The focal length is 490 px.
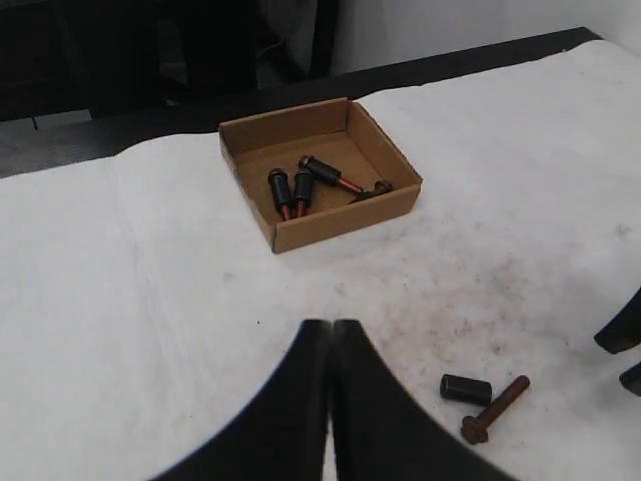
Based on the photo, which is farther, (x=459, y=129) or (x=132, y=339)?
(x=459, y=129)

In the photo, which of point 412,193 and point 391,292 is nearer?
point 391,292

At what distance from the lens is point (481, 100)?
0.661 m

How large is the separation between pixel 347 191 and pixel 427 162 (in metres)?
0.110

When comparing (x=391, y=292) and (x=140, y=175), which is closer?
(x=391, y=292)

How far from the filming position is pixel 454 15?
43.21 inches

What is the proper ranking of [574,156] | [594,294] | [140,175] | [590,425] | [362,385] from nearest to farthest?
[362,385] → [590,425] → [594,294] → [140,175] → [574,156]

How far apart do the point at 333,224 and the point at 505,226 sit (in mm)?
184

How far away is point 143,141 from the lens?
1.759 ft

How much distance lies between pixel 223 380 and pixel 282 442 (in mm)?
317

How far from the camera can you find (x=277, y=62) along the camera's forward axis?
2030 mm

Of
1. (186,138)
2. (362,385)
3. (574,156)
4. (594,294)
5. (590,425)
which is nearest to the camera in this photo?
(362,385)

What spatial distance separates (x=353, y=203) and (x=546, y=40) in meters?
0.555

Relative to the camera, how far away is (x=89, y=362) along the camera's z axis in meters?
0.365

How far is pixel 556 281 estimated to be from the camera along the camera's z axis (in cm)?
46.3

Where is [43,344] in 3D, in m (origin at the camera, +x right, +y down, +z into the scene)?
(-0.206, 0.093, 0.371)

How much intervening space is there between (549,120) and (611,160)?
0.091 metres

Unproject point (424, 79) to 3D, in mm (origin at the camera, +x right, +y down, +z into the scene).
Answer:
(142, -193, 685)

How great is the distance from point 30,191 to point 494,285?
1.449 ft

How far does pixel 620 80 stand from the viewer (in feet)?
2.389

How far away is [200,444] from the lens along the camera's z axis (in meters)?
0.334

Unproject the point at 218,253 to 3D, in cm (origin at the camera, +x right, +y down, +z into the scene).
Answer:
(-9.2, 3.1, 44.6)

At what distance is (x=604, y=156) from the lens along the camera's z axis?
60.3 cm
